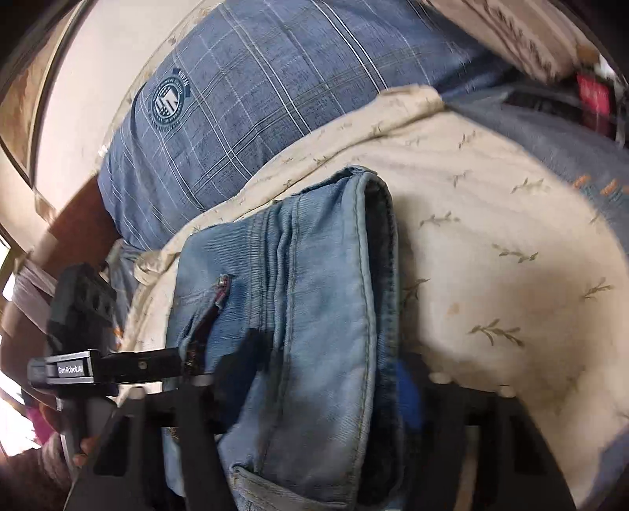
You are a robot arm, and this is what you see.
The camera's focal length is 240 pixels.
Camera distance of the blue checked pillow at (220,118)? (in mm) 392 mm.
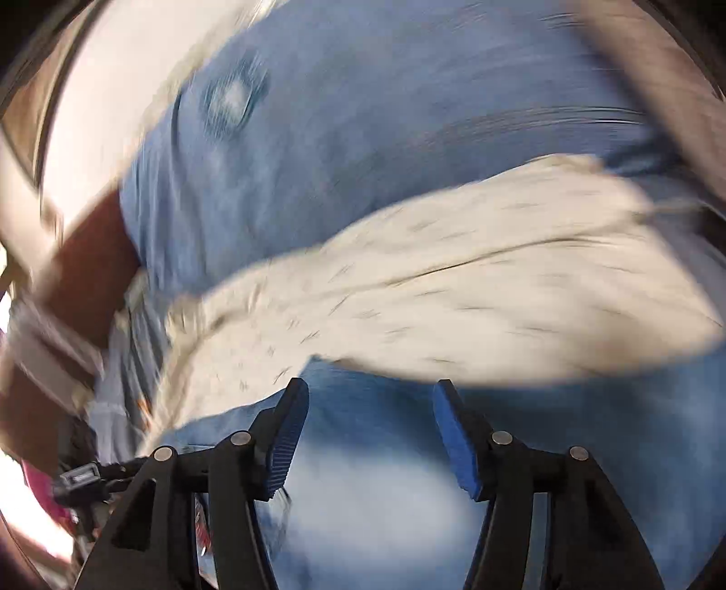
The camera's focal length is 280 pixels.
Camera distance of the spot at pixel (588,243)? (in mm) 174 mm.
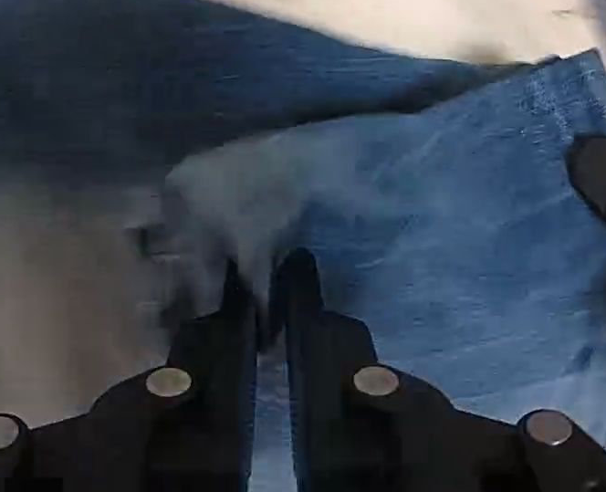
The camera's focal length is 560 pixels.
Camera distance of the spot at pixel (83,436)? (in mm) 70 mm.
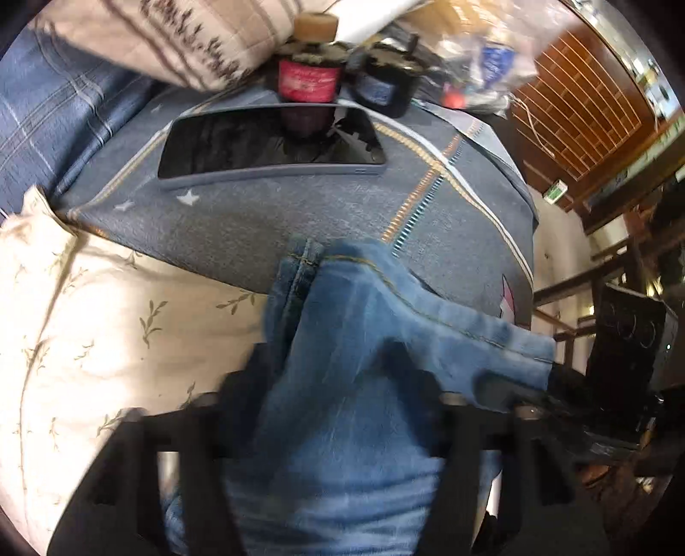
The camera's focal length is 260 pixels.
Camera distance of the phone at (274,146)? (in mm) 169 mm.
